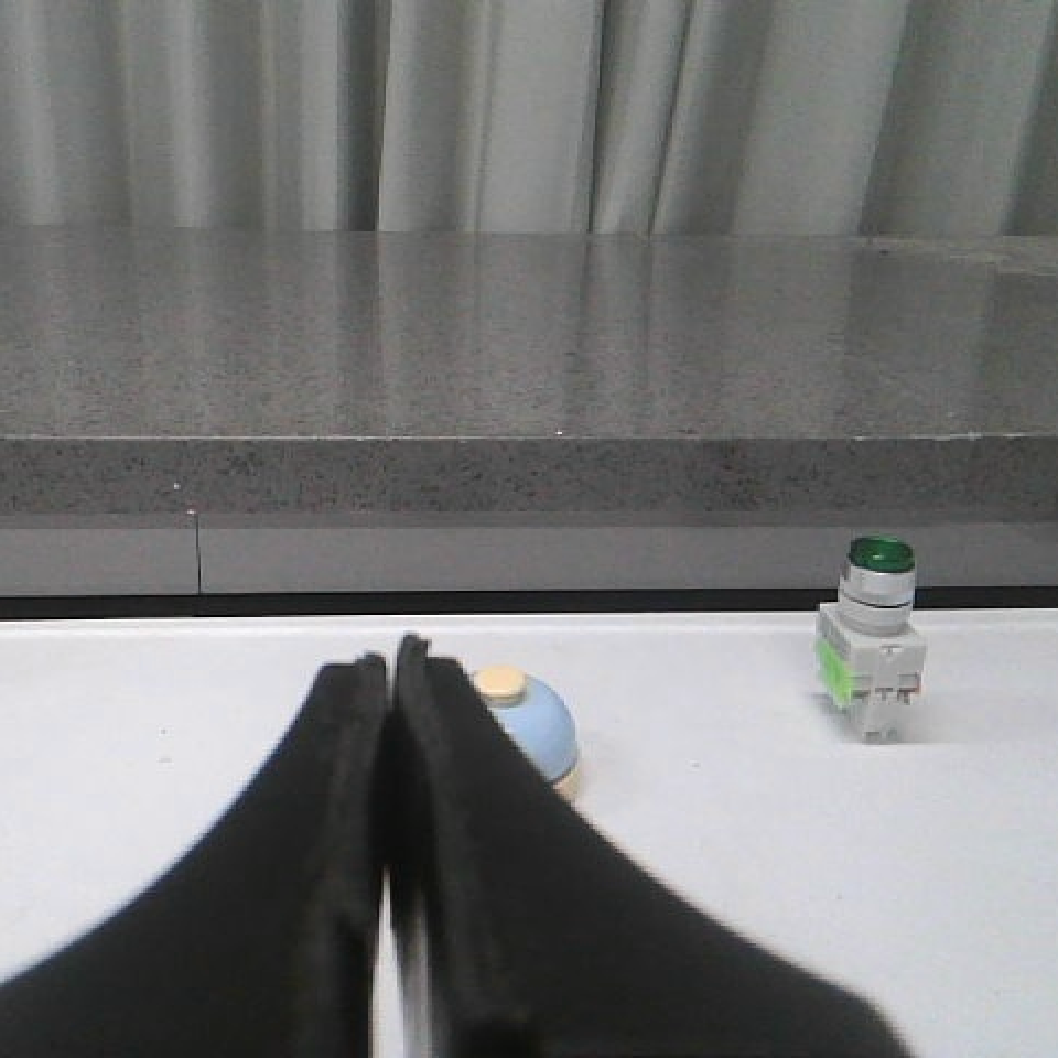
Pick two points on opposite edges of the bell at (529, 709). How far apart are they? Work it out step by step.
Physical size ≈ 4.9 cm
Endpoints: (494, 667), (577, 767)
Size in the image = √((577 - 494)² + (767 - 667)²) = 130 px
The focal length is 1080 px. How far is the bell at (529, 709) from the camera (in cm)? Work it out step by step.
Depth = focal length · physical size / size in the image = 1080 · 4.9 / 130 = 40.7 cm
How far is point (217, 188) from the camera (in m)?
1.119
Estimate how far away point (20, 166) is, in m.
1.104
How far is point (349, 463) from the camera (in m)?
0.513
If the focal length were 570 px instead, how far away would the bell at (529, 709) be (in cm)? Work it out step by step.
Depth = focal length · physical size / size in the image = 570 · 4.9 / 130 = 21.5 cm
